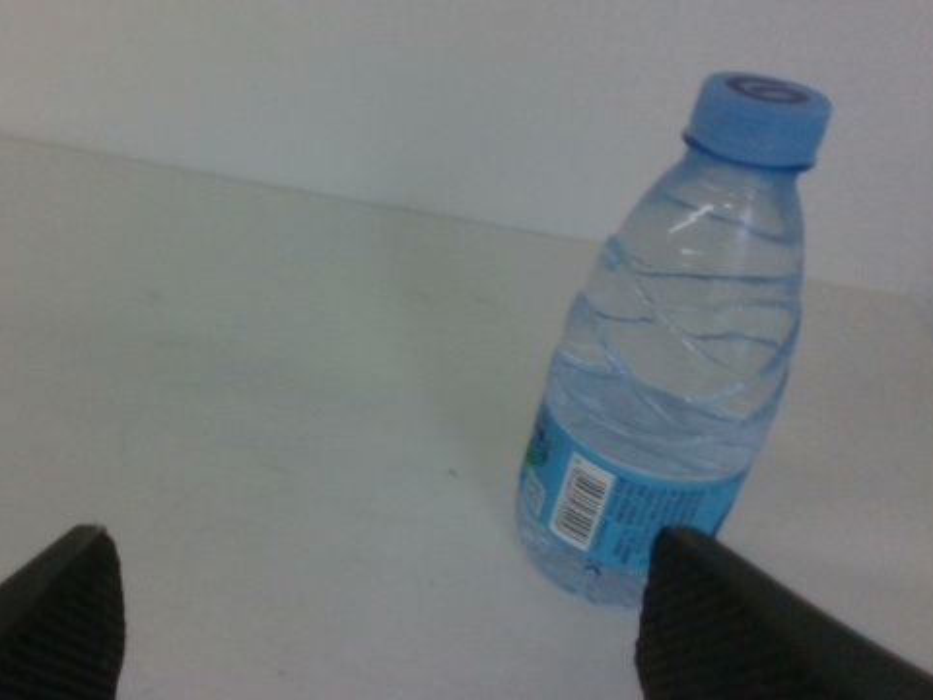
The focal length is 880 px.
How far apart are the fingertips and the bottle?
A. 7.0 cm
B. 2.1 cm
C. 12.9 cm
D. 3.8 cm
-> C
